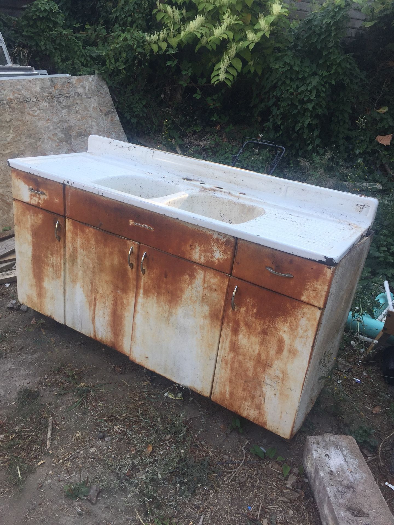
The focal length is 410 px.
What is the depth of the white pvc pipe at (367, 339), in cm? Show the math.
Opposite edges: (356, 336), (377, 343)
Physical size ≈ 19.7 cm
Size in pixels = √((377 - 356)² + (343 - 336)²) = 22 px
Depth = focal length × physical size / size in pixels = 410 × 19.7 / 22 = 367.1 cm
